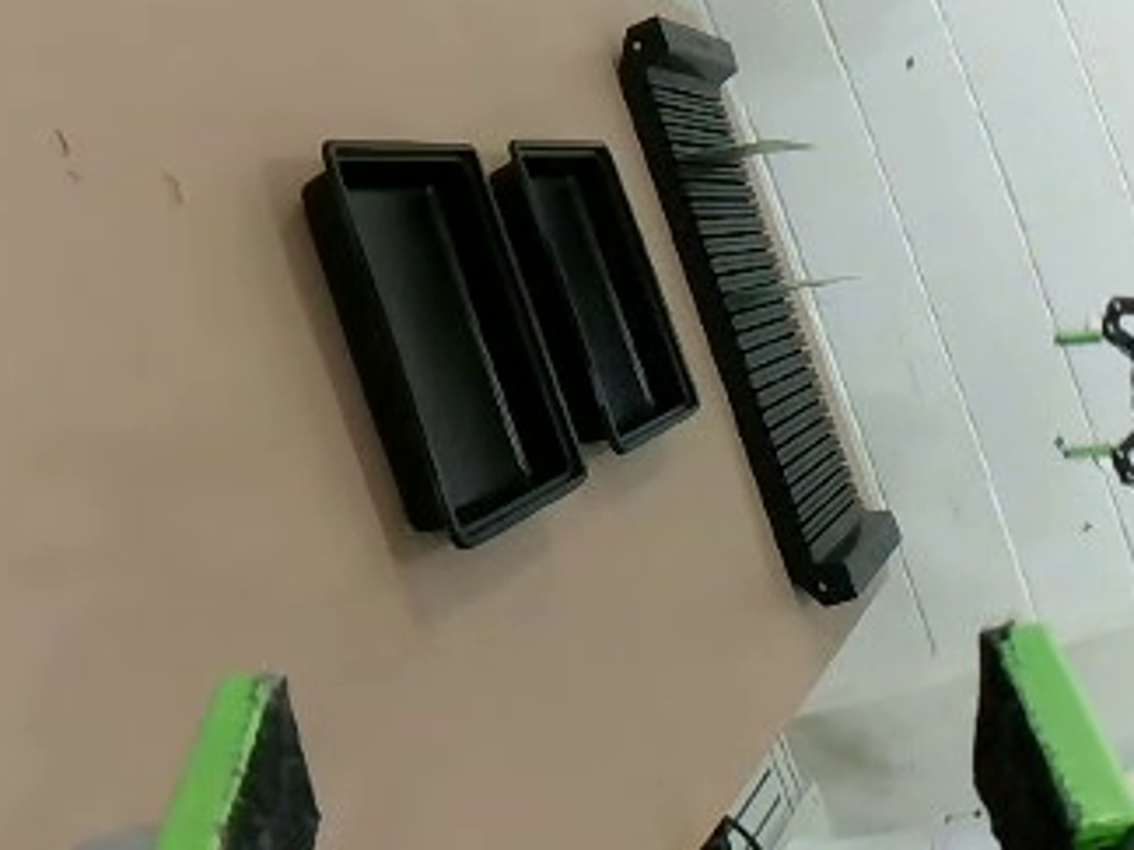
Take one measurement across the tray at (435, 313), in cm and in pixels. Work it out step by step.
Actual size ≈ 19.0 cm
Opposite edges: (375, 144), (509, 527)
Size in the image = √((509 − 375)² + (527 − 144)²) = 406 px
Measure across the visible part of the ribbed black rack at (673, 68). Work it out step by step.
Actual size ≈ 47.6 cm
Opposite edges: (658, 22), (857, 593)
Size in the image = √((857 − 658)² + (593 − 22)²) = 605 px
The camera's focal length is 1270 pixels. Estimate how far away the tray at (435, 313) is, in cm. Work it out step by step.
Distance from the camera = focal length × actual size / size in the image = 1270 × 19.0 / 406 = 59.4 cm
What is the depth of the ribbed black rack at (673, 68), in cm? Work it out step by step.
Distance from the camera = focal length × actual size / size in the image = 1270 × 47.6 / 605 = 99.9 cm
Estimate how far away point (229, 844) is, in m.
0.106
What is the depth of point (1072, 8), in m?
2.021
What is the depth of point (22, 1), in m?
0.429
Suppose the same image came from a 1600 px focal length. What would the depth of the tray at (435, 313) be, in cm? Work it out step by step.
Distance from the camera = focal length × actual size / size in the image = 1600 × 19.0 / 406 = 74.9 cm
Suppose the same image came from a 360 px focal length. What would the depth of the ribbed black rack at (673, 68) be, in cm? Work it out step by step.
Distance from the camera = focal length × actual size / size in the image = 360 × 47.6 / 605 = 28.3 cm
